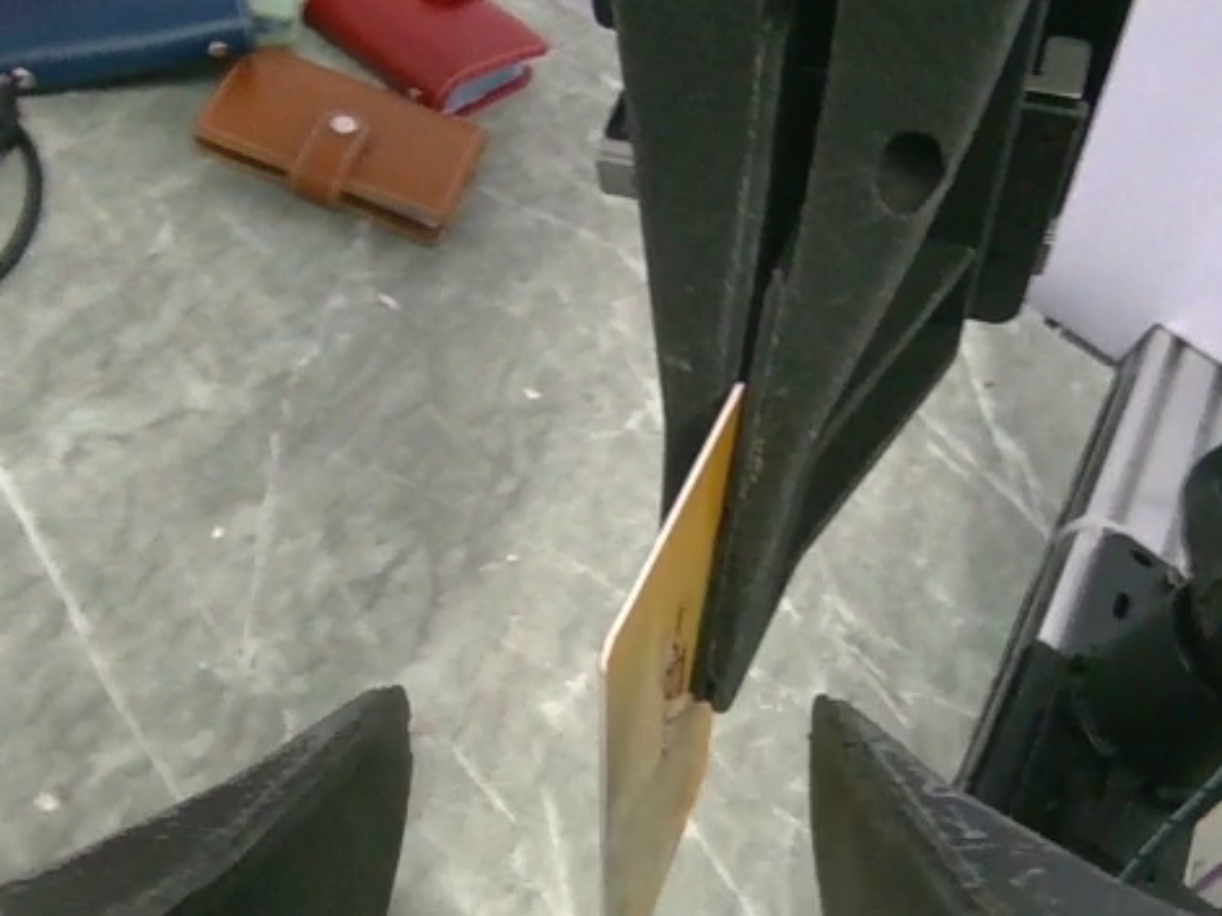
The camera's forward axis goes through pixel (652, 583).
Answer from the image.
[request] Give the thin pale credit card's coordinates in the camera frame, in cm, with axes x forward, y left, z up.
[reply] (13.6, 0.1, -0.9)
